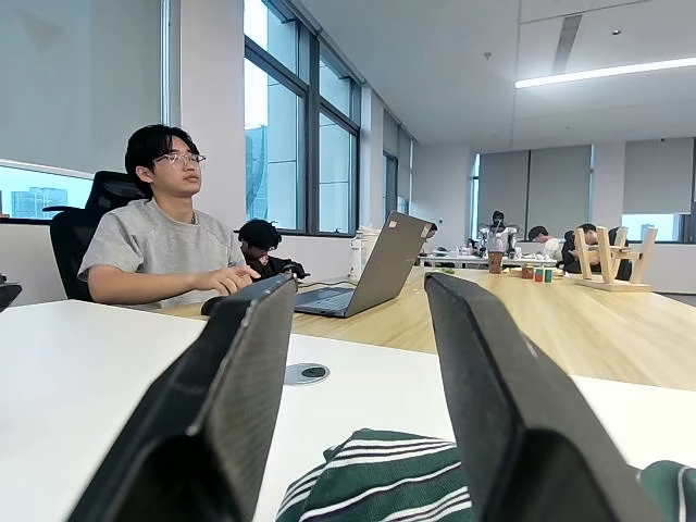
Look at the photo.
1. Can you tell how far the point at x=310, y=472 is from the camera, in millimeters? Roughly is fine.
about 195 mm
2. Is it the point at x=268, y=321 or the point at x=175, y=224 that's farther from the camera?
the point at x=175, y=224
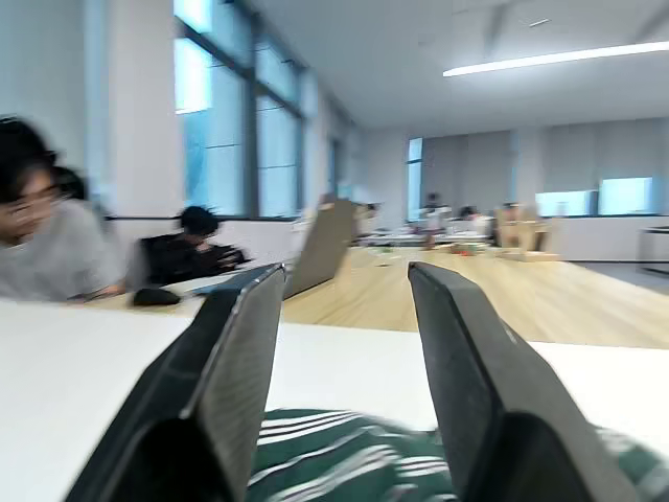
3. Can you tell how far the point at x=355, y=300 is from the camera, in millimeters? Roughly is fine.
about 671 mm
